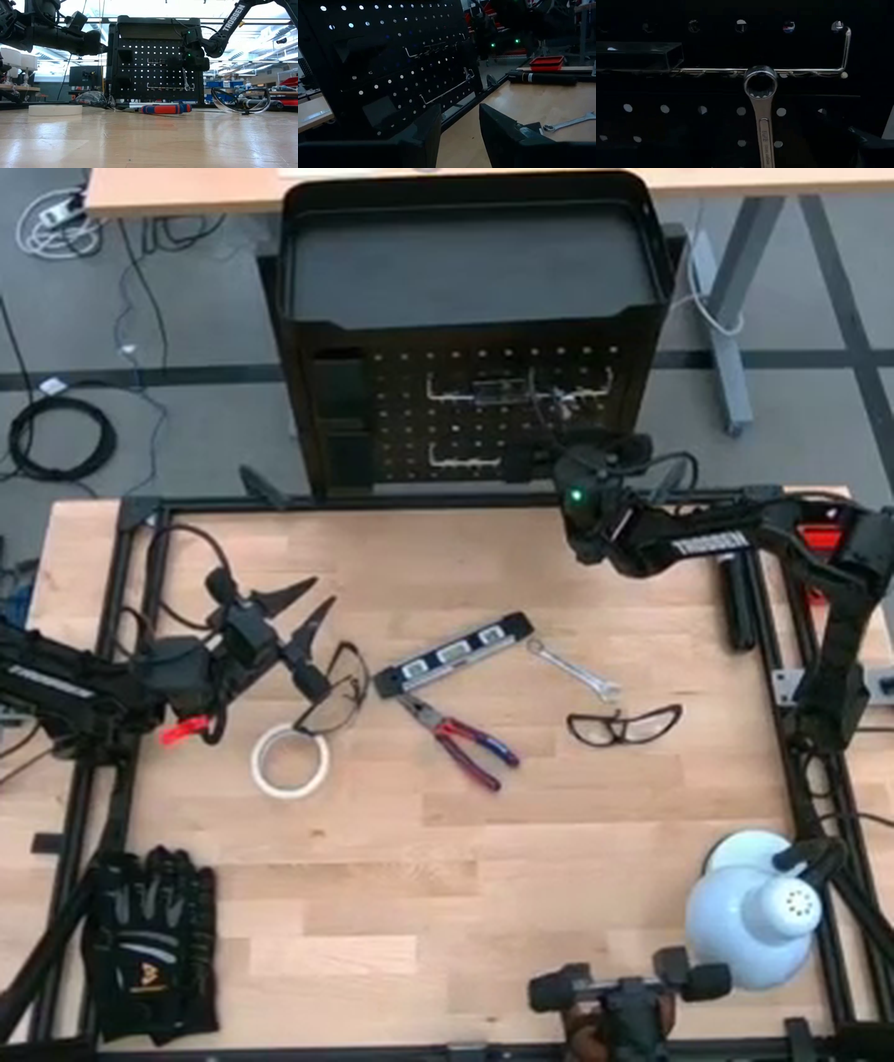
Please find the distance between the pale hook rail at (800, 69) and the gripper's fingertips.
a) 39 mm
b) 27 mm
a
